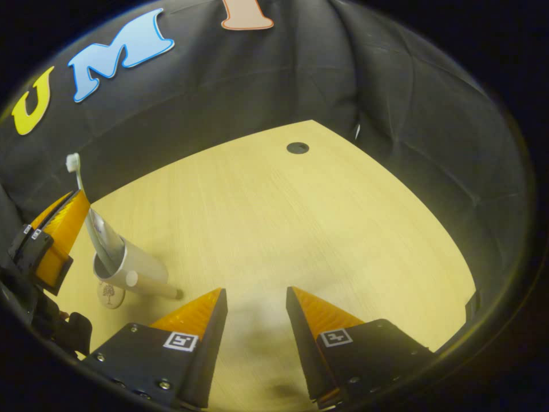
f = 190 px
please estimate depth for the cup @ x=130, y=272
(in mm)
Answer: 149 mm
please estimate depth for the desk @ x=321, y=228
(in mm)
Answer: 291 mm
please estimate depth for the coaster @ x=110, y=295
(in mm)
Answer: 203 mm
please estimate depth for the toothpaste @ x=106, y=242
(in mm)
Answer: 146 mm
please estimate depth for the point at x=315, y=262
(in mm)
Answer: 254 mm
please estimate depth for the point at x=362, y=158
(in mm)
Answer: 400 mm
At what distance from the camera does the point at x=123, y=170 appear? (in mm)
Answer: 416 mm
Pick the nearer of the point at x=222, y=236 and the point at x=179, y=102.
Answer: the point at x=222, y=236
